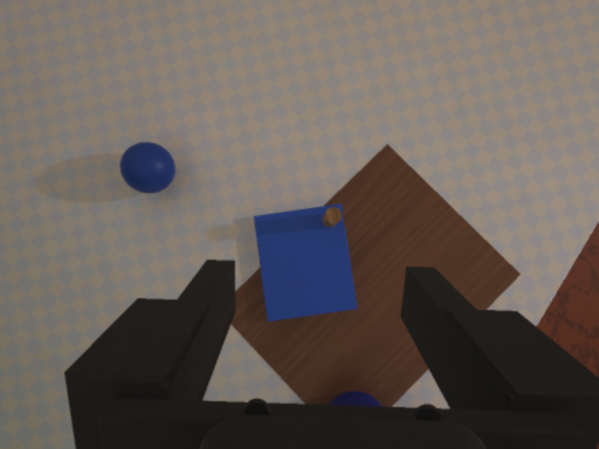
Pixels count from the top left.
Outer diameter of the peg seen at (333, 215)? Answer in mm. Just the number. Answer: 17
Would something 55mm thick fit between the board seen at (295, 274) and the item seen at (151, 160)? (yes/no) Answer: Yes.
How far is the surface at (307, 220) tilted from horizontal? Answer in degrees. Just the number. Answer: 0
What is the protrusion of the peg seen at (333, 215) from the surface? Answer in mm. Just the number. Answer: 48
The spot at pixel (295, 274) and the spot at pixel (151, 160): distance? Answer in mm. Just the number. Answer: 195
